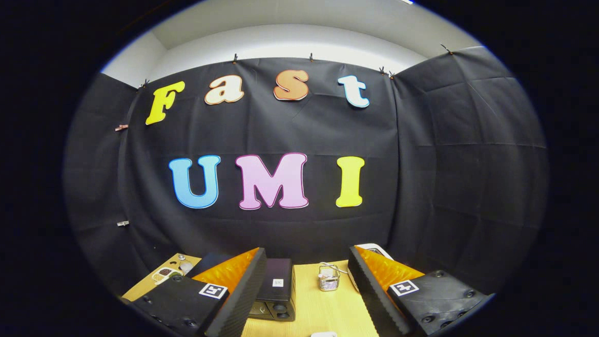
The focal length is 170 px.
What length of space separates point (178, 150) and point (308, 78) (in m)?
0.917

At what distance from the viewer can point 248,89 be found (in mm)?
841

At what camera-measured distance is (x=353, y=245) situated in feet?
2.986

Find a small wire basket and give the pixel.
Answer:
(328, 277)

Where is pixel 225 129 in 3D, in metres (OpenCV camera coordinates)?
(-0.405, -0.252, 0.836)

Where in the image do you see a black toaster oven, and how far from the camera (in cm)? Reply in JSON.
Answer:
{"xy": [276, 290], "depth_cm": 32.5}

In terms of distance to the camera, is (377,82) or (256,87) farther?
(377,82)

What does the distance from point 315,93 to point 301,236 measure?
0.957 m

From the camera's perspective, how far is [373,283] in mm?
72

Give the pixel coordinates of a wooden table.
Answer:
(321, 313)

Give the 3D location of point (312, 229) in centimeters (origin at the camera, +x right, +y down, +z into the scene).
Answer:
(7.3, 38.7, 87.8)

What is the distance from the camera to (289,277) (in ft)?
1.272

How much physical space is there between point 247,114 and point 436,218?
4.204 ft

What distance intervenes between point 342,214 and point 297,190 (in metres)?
0.305

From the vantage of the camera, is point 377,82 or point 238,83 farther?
point 377,82

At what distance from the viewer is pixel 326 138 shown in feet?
2.982

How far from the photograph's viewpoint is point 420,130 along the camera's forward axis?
84.0cm

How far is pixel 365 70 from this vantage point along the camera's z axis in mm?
978

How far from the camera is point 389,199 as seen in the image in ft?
3.164
